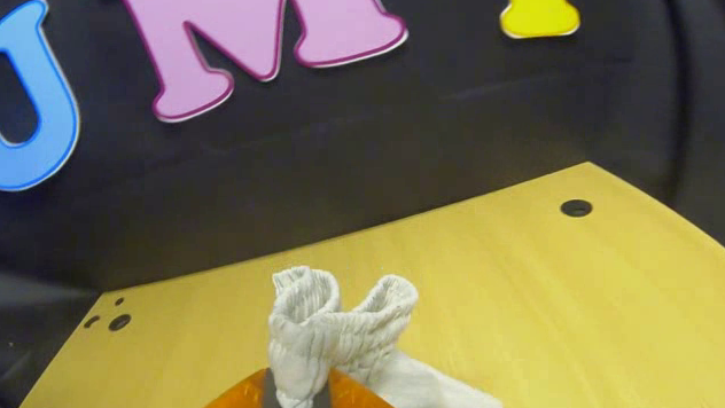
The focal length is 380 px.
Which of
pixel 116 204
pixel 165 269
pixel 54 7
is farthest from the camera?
pixel 165 269

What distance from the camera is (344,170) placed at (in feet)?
1.88

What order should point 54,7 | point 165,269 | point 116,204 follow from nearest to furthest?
point 54,7
point 116,204
point 165,269

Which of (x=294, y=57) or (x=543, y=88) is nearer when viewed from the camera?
(x=294, y=57)

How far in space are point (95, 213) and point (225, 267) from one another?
10.71 inches

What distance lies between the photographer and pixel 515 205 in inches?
24.14

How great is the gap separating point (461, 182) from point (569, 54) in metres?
0.34

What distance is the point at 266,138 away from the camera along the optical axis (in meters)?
0.51

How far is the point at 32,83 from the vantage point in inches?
13.46

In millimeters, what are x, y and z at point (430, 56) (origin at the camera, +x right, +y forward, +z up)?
(105, 484, 236)

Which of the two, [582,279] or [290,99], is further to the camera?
[290,99]

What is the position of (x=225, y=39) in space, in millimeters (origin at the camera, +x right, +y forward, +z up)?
(-167, 411, 246)

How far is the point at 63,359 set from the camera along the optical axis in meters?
0.49

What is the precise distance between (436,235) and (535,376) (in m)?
0.33

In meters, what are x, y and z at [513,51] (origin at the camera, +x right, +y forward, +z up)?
(0.247, 0.500, 0.268)

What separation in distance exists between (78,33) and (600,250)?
803 mm

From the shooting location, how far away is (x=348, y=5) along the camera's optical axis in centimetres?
41.9

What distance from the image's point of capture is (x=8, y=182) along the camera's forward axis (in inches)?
15.27

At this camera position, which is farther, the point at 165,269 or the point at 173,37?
the point at 165,269

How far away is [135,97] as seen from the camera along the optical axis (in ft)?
1.38

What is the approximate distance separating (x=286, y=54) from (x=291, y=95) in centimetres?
6.7

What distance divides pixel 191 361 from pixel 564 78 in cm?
79.9

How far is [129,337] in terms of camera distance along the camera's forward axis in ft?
1.74
